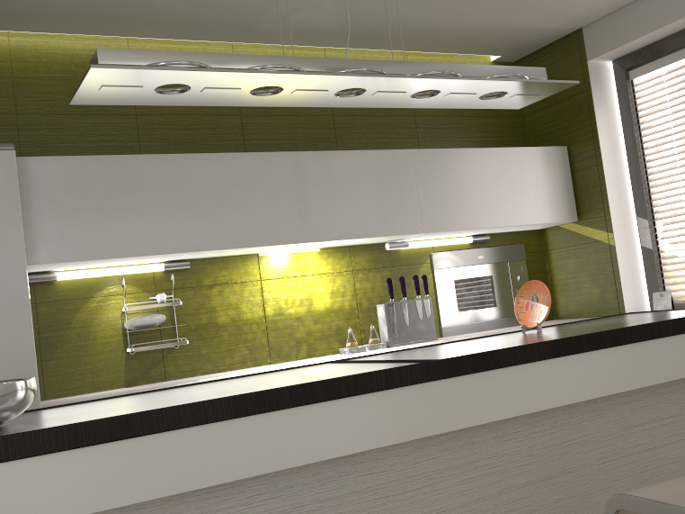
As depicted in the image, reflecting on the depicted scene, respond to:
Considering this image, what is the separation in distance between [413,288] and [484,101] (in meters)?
1.62

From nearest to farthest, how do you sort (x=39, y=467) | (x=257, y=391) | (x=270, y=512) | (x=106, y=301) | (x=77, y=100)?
(x=39, y=467)
(x=257, y=391)
(x=270, y=512)
(x=77, y=100)
(x=106, y=301)

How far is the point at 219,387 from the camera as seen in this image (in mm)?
2264

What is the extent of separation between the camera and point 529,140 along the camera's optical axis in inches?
189

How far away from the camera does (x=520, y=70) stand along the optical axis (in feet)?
9.26

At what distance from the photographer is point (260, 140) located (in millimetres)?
4007

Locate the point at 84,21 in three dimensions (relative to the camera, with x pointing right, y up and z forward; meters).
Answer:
(-1.10, 1.01, 3.41)

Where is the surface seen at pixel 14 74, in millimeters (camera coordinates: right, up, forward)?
(-1435, 799, 3494)

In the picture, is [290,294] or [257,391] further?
[290,294]

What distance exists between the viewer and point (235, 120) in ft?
13.0

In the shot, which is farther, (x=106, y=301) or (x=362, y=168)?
(x=362, y=168)

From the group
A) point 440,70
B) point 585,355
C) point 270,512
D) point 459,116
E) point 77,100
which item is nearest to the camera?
point 270,512

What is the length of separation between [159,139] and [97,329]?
93 centimetres

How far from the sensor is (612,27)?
4.19 meters

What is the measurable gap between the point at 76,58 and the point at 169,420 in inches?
93.0

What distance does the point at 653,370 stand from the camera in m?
2.55

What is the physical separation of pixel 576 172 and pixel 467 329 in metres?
1.08

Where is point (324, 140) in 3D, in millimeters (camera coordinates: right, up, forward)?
(-92, 608, 4178)

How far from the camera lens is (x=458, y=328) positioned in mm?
4414

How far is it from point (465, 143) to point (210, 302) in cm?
179

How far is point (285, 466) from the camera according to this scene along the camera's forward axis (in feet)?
6.35

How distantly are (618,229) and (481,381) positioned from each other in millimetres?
2410

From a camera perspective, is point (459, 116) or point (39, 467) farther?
point (459, 116)
